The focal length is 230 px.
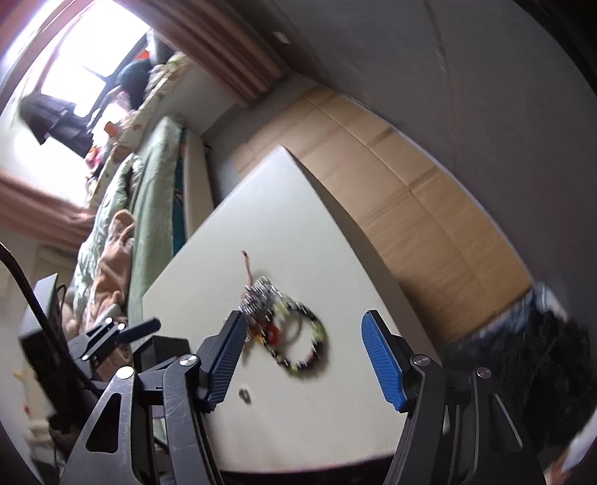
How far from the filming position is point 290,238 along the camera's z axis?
23.4 centimetres

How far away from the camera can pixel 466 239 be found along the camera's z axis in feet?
1.613

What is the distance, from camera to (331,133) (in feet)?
2.831

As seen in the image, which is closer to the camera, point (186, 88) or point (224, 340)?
point (224, 340)

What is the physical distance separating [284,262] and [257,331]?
0.075m

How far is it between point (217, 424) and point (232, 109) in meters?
1.784

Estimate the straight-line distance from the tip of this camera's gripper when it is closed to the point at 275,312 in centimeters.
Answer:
9.4

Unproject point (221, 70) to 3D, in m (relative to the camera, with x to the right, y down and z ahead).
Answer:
(-0.496, -1.145, 1.005)

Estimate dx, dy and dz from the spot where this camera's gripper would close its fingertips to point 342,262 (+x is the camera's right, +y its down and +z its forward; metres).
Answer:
(0.033, -0.032, 0.064)

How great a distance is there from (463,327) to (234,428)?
0.528 metres

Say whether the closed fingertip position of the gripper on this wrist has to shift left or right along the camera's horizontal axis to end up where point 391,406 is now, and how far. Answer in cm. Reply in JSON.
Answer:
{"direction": "right", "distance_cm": 6.5}

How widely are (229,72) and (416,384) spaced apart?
1606 mm

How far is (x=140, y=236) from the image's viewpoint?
561 mm

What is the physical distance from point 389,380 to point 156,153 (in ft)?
3.874

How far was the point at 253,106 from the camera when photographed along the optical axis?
4.387 ft

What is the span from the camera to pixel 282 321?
21.3 cm

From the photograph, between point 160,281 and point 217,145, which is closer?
point 160,281

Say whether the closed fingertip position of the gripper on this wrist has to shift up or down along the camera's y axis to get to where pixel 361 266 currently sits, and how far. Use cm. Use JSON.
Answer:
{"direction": "up", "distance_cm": 2.8}

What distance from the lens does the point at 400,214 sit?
0.618m

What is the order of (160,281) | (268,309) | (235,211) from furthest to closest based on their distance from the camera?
(160,281), (235,211), (268,309)

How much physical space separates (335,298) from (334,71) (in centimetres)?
99.2

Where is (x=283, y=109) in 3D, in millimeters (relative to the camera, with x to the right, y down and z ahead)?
(-105, -847, 1127)

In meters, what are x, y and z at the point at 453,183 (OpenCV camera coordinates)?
(0.444, -0.216, 0.546)

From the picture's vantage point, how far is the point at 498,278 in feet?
1.370

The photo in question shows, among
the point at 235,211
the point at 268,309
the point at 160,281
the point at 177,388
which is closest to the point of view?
the point at 177,388

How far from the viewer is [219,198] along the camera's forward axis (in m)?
1.165

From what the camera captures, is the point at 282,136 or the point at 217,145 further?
the point at 217,145
